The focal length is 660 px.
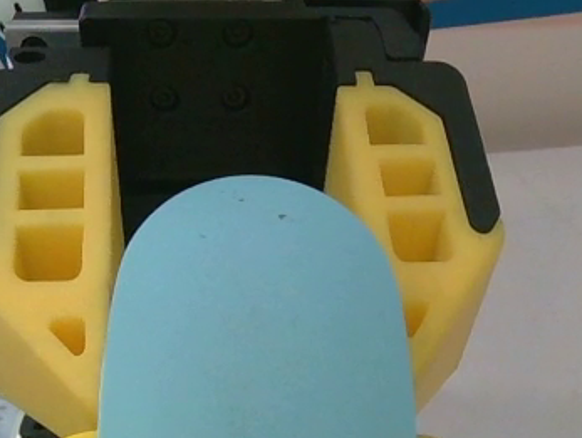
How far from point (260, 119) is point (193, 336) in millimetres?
77

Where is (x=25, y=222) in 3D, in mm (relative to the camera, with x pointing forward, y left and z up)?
(103, 42, -1)

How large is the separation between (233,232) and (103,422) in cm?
3.0

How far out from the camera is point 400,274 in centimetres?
10.8

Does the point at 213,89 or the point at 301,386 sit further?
the point at 213,89

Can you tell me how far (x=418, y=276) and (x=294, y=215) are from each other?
0.027 metres

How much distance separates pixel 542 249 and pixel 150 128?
0.535 m

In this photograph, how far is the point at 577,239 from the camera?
2.025ft

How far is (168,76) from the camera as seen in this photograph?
0.140 meters

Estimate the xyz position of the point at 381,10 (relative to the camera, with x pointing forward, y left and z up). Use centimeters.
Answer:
(14.7, -2.0, 4.6)

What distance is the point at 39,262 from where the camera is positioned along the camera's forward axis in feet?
0.346

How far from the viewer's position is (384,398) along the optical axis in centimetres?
8.1

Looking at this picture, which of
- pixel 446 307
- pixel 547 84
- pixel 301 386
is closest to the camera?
pixel 301 386

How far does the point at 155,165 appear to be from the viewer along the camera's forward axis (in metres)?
0.149

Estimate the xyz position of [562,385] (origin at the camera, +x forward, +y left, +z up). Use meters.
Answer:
(0.485, -0.197, -0.121)

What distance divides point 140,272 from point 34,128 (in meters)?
0.045

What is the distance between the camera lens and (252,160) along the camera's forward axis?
0.502 ft

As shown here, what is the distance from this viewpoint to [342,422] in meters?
0.078

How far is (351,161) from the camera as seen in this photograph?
0.118 m

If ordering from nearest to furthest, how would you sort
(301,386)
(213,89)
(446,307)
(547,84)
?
(301,386) < (446,307) < (213,89) < (547,84)

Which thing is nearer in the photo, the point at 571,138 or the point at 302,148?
the point at 302,148

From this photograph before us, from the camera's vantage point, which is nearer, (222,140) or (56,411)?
(56,411)
